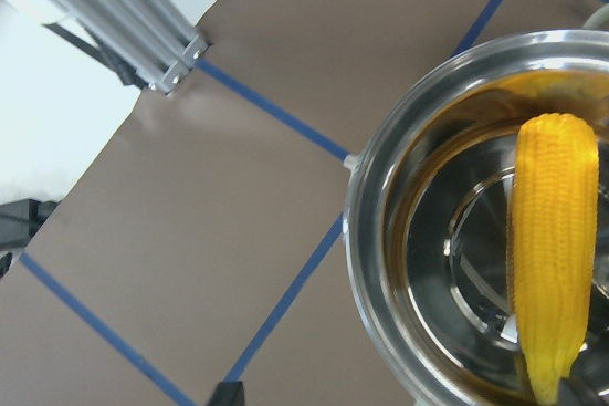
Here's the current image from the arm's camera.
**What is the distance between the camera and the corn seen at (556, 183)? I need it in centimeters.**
31.2 centimeters

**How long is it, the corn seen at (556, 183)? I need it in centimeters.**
17.7 centimeters

